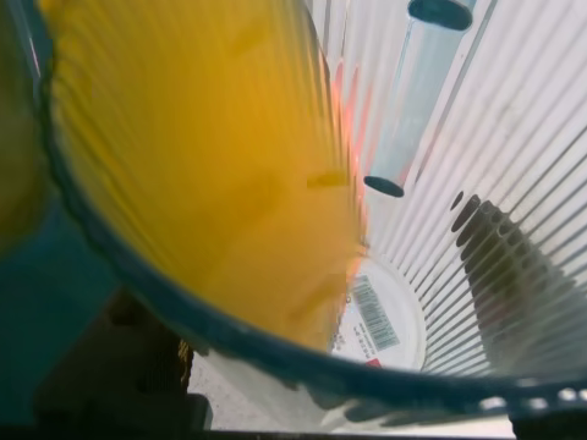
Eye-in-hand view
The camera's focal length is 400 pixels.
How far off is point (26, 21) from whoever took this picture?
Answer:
0.15 m
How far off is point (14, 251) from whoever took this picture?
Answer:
0.16 m
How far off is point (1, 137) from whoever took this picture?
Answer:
0.15 m
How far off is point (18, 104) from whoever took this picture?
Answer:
0.16 m
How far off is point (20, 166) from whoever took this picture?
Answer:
0.16 m
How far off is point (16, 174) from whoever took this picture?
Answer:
0.16 m
